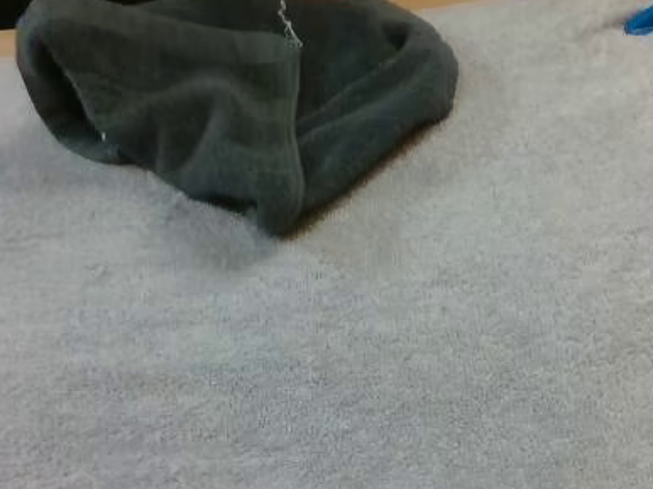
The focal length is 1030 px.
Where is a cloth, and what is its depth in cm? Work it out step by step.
Location: (195, 85)
Endpoints: (29, 94), (442, 117)
Size in pixels = √((442 - 29)² + (117 - 94)²) = 414 px
True size ≈ 23.8 cm
Depth = focal length × true size / size in pixels = 1030 × 23.8 / 414 = 59.2 cm
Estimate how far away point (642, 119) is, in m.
0.585
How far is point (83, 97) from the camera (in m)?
0.577
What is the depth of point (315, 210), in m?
0.552
